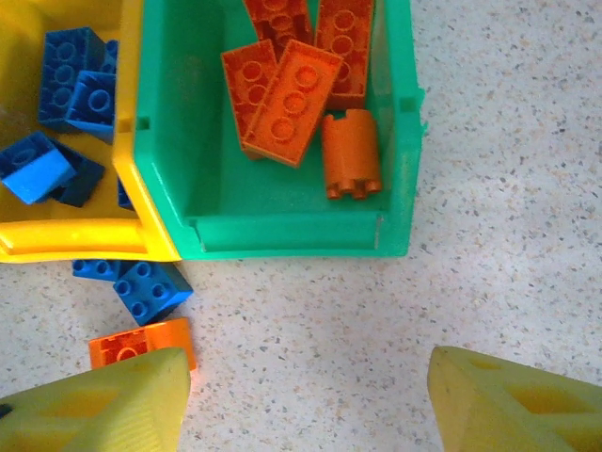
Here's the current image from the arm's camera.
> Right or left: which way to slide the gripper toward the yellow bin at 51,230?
left
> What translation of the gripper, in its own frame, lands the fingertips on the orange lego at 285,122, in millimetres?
left 11; up 36; forward 133
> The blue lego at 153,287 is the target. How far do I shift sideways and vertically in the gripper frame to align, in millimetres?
left 87; down 50
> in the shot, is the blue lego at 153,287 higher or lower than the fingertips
higher
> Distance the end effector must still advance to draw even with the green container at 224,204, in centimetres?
14.3
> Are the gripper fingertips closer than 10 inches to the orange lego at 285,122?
yes
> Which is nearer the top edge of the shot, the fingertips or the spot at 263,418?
the fingertips
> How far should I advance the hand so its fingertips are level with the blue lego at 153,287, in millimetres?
105
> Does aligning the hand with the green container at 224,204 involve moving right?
no
